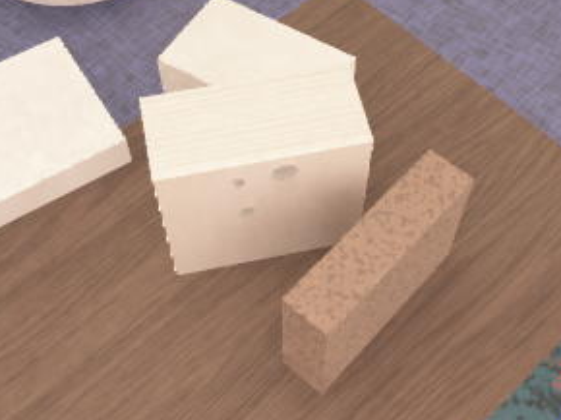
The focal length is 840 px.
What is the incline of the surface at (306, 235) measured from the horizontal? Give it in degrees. 90
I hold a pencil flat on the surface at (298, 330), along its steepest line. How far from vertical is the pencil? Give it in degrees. 0
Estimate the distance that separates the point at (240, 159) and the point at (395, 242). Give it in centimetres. 8
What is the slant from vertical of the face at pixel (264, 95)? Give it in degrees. 90
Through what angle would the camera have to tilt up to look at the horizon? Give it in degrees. 59
